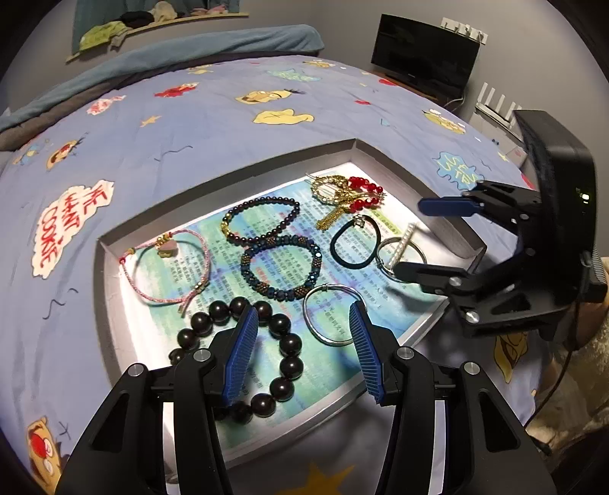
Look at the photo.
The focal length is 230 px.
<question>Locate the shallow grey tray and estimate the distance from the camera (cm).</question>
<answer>x=382, y=159, 23.6cm</answer>
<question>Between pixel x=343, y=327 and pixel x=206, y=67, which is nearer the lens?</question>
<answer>Pixel x=343, y=327 is nearer the lens.</answer>
